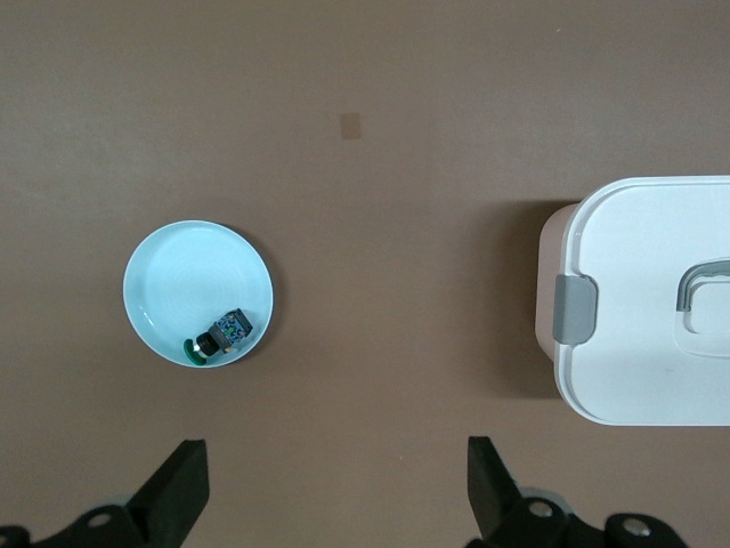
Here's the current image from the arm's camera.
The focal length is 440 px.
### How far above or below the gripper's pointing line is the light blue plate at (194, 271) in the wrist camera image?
Nudge it 1.5 inches up.

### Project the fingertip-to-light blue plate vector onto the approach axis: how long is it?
15.6 inches from the fingertips.

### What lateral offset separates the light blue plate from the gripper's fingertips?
8.3 inches left, roughly.

